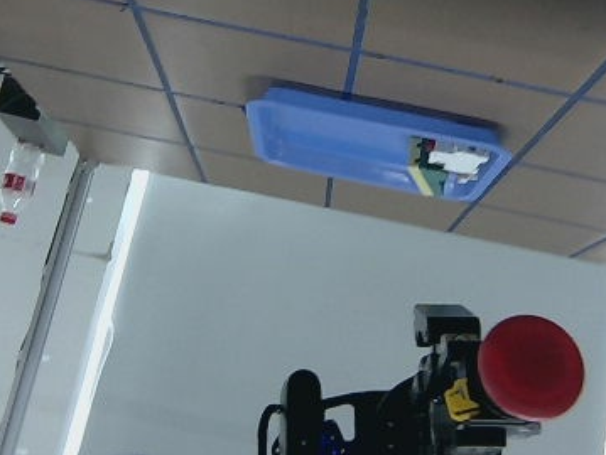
Q: Need depth of the spot at pixel (203, 58) from the camera. In m, please.
A: 0.92 meters
Q: How far does the spot at pixel (127, 346) lie from the point of view of this shot? In m, please.
A: 2.53 meters
Q: Hey, which is nearer the camera, the spot at pixel (216, 149) or the spot at pixel (368, 22)?
A: the spot at pixel (368, 22)
Q: If you measured from the camera, would the spot at pixel (586, 137) or the spot at pixel (184, 342) be closer?
A: the spot at pixel (586, 137)
Q: Not the pixel distance, the real one: how far is the spot at pixel (216, 149) from the spot at pixel (184, 342)? In m, please.
A: 1.36 meters
